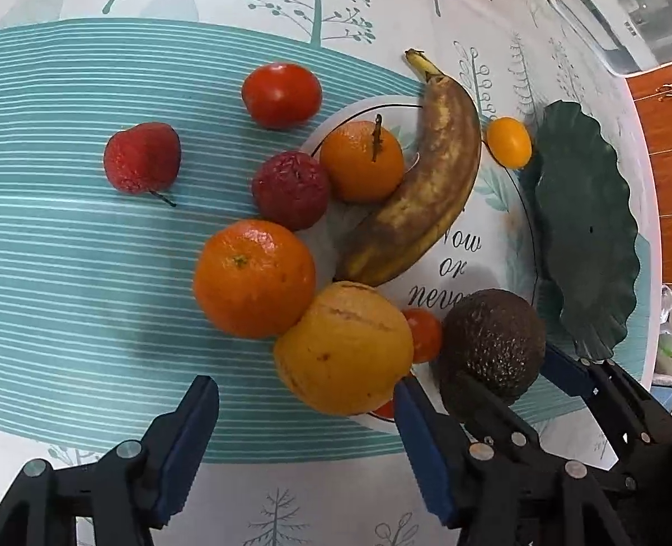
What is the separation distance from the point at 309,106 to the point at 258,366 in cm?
12.3

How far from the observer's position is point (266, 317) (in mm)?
118

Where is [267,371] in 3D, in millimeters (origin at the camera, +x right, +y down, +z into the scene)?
(-31, 46, 154)

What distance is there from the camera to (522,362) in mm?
149

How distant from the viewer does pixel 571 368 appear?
0.511ft

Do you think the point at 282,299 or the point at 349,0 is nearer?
the point at 282,299

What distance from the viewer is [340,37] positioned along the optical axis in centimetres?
17.7

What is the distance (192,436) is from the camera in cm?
8.3

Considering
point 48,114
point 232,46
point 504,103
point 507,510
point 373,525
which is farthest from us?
point 504,103

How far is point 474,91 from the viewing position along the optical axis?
0.723 feet

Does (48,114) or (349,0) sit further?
(349,0)

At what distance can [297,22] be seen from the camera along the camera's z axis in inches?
6.57

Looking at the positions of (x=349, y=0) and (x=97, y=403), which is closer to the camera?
(x=97, y=403)

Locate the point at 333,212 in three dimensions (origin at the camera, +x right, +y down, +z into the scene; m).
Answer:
(-0.001, -0.030, 0.169)

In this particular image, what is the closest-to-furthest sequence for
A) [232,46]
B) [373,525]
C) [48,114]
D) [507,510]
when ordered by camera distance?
[507,510] < [48,114] < [232,46] < [373,525]

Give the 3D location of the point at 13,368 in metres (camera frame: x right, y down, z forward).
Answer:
(-0.150, 0.042, 0.103)

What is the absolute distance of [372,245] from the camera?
0.485ft

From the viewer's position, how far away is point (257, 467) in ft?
0.49

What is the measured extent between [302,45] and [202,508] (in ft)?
0.85

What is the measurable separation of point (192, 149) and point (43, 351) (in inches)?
4.66

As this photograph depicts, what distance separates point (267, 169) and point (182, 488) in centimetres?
11.7

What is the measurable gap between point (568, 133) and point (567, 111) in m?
0.02

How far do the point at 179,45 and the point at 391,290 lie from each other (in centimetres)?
17.6
